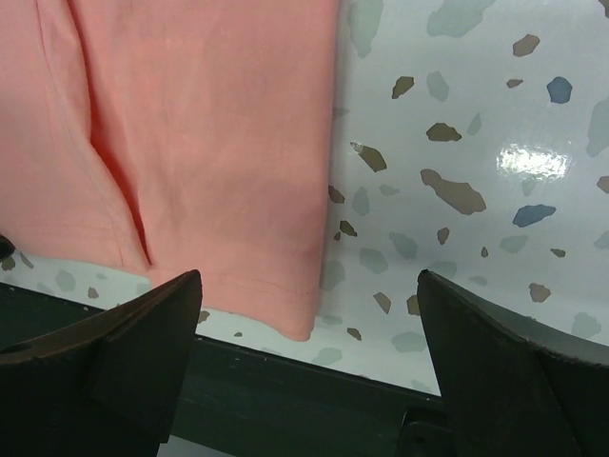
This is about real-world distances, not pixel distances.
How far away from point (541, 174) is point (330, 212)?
0.090 m

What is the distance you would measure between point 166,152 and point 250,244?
63 millimetres

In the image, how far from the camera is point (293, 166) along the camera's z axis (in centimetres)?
17.5

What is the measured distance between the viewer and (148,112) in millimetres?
182

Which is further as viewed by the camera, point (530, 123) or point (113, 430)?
point (530, 123)

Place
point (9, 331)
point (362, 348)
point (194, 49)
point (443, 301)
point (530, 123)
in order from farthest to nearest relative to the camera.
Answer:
point (9, 331), point (362, 348), point (194, 49), point (530, 123), point (443, 301)

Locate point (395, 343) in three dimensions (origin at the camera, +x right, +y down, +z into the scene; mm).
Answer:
(46, 60, 206)

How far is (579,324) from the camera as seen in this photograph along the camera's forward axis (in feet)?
0.564

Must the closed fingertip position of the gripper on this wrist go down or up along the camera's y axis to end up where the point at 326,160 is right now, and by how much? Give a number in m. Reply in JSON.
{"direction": "up", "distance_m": 0.051}

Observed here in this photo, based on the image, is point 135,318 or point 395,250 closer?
point 135,318

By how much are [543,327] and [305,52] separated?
12.8 centimetres

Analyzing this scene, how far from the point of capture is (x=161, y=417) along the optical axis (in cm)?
10.9

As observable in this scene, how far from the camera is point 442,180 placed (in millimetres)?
160

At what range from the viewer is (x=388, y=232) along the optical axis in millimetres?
177

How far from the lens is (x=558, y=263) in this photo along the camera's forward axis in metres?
0.162

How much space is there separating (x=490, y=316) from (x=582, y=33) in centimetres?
10.5

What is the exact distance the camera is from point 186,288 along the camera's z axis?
0.429ft

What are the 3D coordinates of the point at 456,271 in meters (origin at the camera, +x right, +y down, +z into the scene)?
(0.068, 0.018, 0.177)

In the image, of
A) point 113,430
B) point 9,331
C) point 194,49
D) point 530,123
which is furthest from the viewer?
point 9,331

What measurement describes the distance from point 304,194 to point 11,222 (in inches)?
8.14

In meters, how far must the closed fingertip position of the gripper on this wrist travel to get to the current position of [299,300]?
0.055

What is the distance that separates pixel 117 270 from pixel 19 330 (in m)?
0.134

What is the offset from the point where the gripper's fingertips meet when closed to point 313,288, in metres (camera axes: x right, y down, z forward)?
(0.002, 0.011, 0.048)

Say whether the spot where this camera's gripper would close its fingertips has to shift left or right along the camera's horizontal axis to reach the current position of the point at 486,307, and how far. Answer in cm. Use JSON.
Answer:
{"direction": "right", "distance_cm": 4.9}

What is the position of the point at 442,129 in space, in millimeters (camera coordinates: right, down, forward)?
(53, -42, 151)

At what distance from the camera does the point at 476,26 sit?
0.132 metres

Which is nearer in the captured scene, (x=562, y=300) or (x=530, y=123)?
(x=530, y=123)
